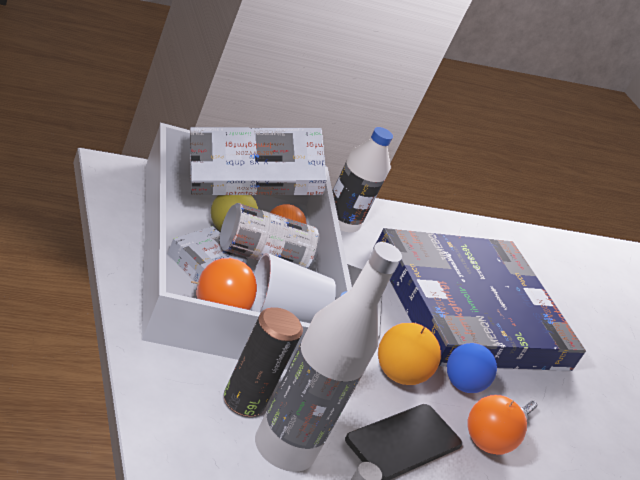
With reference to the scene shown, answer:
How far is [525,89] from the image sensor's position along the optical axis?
4913mm

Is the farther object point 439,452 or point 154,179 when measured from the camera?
point 154,179

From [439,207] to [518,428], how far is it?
8.056 feet

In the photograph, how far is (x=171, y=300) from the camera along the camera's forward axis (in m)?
1.301

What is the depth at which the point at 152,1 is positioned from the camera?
4199 mm

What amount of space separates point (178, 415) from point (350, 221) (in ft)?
1.706

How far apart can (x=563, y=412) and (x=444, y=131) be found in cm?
282.1

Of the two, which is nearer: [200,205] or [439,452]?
[439,452]

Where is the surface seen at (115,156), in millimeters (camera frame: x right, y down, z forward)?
(-299, -122, 1617)

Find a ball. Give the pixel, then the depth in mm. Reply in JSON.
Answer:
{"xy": [471, 368], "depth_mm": 1449}

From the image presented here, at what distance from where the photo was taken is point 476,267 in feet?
5.472

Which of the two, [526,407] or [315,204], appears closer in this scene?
[526,407]

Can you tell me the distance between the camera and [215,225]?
1.545 m

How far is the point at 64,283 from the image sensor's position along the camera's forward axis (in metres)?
2.788

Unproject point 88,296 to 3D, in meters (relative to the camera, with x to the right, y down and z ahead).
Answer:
(-0.583, 0.142, 2.784)

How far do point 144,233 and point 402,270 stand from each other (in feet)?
1.233

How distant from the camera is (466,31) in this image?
478.9 centimetres

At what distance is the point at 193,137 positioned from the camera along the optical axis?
152.5cm
